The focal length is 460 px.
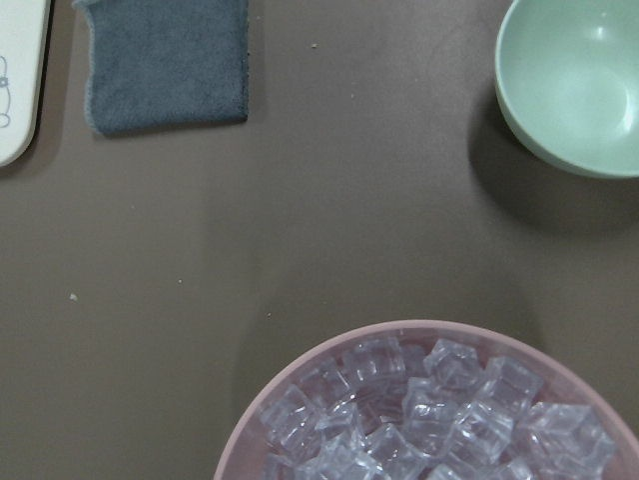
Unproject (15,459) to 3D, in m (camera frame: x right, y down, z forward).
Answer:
(-0.220, 0.159, 0.330)

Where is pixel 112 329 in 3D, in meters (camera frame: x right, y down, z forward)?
(-0.151, 0.066, 0.333)

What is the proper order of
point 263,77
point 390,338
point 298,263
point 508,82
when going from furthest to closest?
1. point 263,77
2. point 298,263
3. point 508,82
4. point 390,338

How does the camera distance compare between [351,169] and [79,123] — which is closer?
[351,169]

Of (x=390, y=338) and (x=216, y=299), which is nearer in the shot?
(x=390, y=338)

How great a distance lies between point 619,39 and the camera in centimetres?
29.3

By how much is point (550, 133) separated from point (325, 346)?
0.664 ft

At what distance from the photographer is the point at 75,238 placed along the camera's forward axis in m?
0.35

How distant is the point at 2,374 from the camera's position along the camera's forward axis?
0.34 m

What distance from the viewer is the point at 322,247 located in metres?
0.32

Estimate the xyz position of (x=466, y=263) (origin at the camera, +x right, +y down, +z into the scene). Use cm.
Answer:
(9.6, 1.6, 30.3)

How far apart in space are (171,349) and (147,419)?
0.164 feet

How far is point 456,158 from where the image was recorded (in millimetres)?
314

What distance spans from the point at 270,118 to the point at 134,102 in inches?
3.98

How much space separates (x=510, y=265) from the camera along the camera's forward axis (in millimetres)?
299

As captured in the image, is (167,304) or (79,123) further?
(79,123)

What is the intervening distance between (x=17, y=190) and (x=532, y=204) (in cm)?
38.2

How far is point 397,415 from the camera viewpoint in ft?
0.79

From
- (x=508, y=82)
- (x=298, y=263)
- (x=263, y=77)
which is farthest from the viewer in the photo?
(x=263, y=77)

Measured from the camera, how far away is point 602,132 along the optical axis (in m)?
0.29

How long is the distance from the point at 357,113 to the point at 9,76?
0.29 meters

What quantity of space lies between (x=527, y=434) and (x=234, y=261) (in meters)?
0.21

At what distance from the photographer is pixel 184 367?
1.055ft
